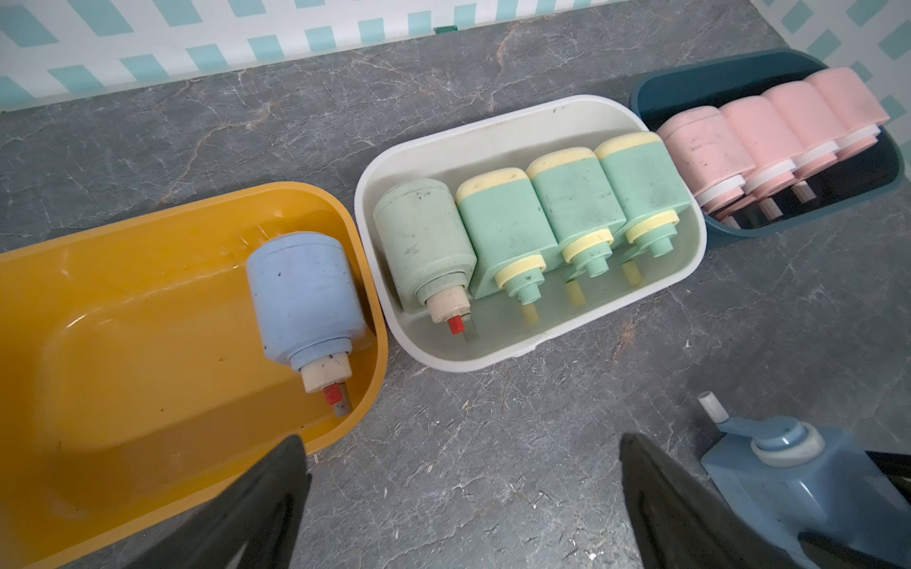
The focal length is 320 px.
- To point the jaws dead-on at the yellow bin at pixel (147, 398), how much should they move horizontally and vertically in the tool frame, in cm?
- The sideways and vertical offset from the gripper's axis to the yellow bin at pixel (147, 398) is 22.0 centimetres left and 8.5 centimetres down.
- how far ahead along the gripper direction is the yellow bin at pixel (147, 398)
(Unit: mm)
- The axial distance from the jaws to the yellow bin at pixel (147, 398) is 101 millimetres.
